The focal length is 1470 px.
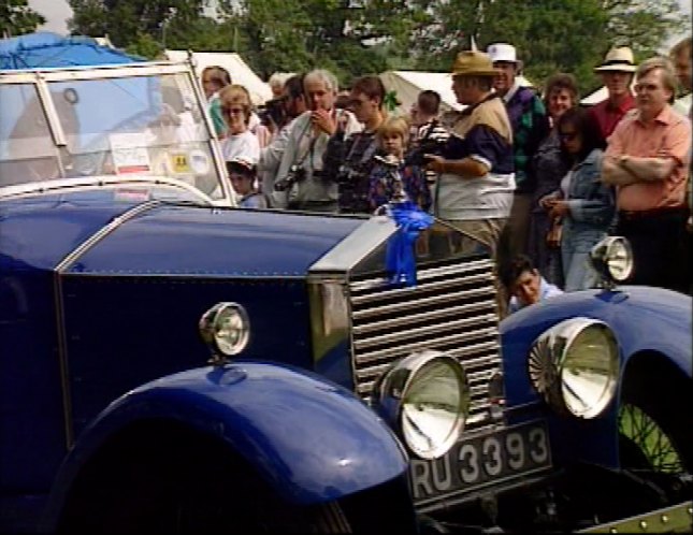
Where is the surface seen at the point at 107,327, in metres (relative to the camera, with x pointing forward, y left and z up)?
(4.42, 0.72, -0.18)

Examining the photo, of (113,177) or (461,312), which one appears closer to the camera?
(461,312)

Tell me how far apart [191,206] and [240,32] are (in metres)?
6.44

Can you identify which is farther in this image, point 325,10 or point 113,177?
point 325,10

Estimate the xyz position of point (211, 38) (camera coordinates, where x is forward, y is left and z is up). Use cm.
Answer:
(933, 86, 146)

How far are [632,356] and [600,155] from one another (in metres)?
2.69

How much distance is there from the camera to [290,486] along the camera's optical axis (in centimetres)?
346

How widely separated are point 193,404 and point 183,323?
26.7 inches

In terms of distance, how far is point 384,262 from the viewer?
165 inches

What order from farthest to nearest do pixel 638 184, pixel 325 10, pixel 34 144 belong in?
pixel 325 10 → pixel 638 184 → pixel 34 144

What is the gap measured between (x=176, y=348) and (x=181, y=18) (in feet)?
10.3

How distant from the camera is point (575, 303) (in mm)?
4926

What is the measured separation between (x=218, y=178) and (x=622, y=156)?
2.12 m

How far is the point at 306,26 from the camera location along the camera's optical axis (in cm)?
1208

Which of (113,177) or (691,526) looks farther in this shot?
(113,177)

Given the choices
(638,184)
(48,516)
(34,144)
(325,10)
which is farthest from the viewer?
(325,10)

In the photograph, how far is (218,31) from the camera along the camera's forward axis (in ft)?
32.6

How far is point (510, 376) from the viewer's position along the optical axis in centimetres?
468

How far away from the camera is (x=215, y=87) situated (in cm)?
911

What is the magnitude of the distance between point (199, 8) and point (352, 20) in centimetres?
564

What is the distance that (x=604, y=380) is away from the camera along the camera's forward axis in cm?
439

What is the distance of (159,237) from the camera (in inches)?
177

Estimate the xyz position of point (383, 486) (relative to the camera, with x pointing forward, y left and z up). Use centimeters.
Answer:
(371, -9, -55)
